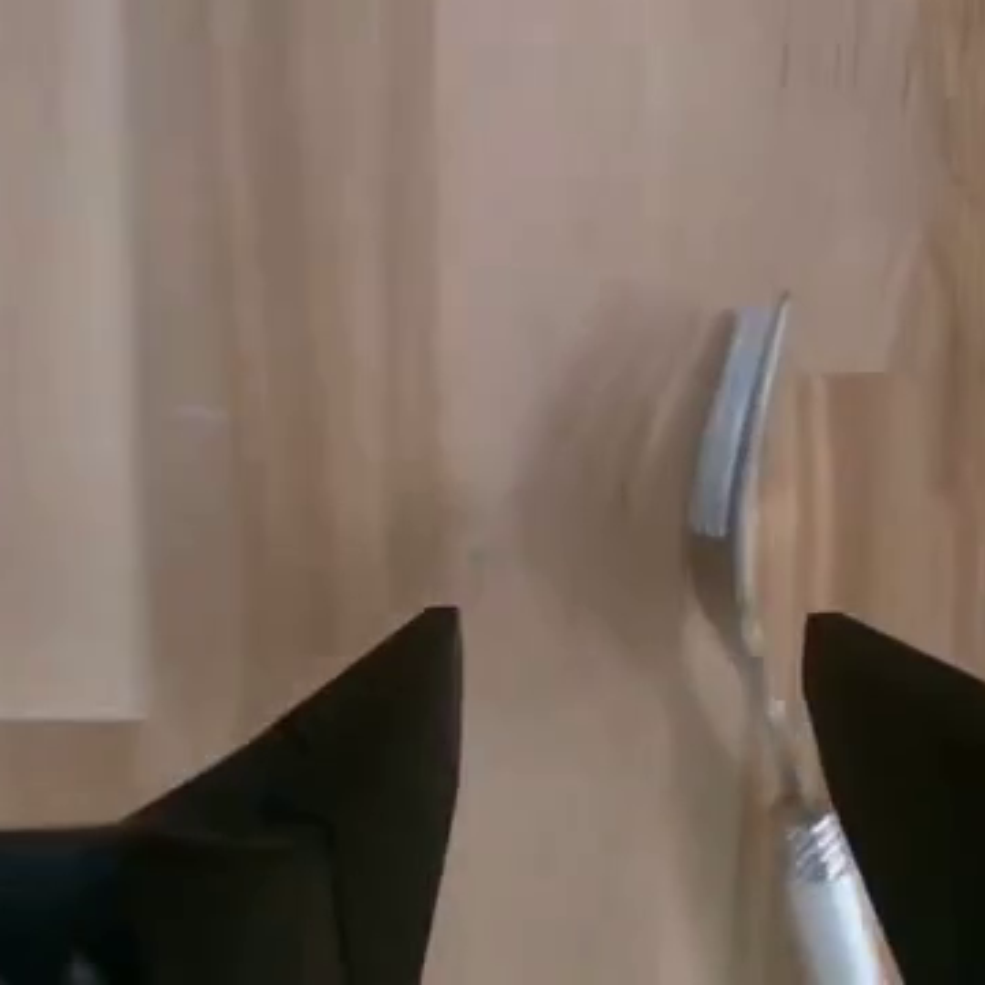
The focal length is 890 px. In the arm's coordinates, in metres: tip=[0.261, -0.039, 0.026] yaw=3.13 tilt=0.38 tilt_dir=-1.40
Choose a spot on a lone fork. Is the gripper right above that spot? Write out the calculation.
Lone fork: pixel (729, 461)
Where the gripper would land: (652, 606)
Gap right in the image ≈ 0.012 m
Gap up in the image ≈ 0.023 m
Image right, in the arm's axes = (cos(yaw), sin(yaw)) = (cos(3.13), sin(3.13)) = (-1.000, 0.012)
Image up, in the arm's axes = (-sin(yaw), cos(yaw)) = (-0.012, -1.000)
Move = gap right * image right + gap up * image up = 0.012 * (-1.000, 0.012) + 0.023 * (-0.012, -1.000) = (-0.012, -0.023) m
Goal = tip + move = (0.261, -0.039) + (-0.012, -0.023) = (0.249, -0.062) m
Distance to move = sqrt((-0.012)^2 + (-0.023)^2) = 0.026 m
Lined up (within 0.02 m)? 0.026 >= 0.02, so no
